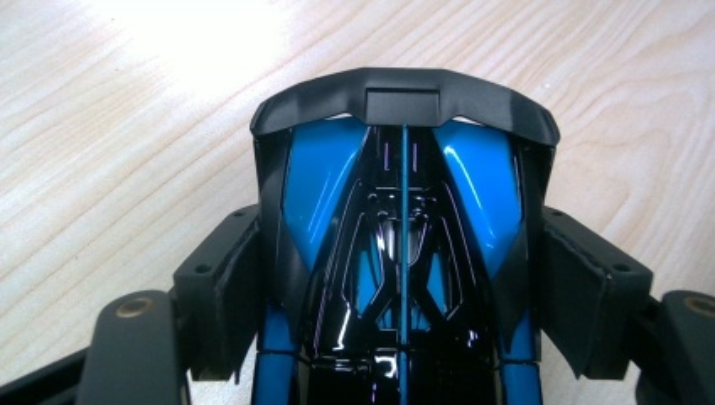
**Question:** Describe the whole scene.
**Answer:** A glossy blue and black model car is seen from above, with a black gripper jaw on each side of it. Beneath it is a pale surface with a wood-grain pattern, and bright light is reflected at the upper left.

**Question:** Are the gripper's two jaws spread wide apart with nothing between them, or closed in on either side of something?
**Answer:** They are closed in on either side of an object.

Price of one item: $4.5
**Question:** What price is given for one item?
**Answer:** The price given is $4.5.

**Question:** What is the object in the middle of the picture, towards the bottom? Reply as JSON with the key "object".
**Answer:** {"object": "toy car"}

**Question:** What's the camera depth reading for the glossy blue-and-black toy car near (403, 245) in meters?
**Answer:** 0.079

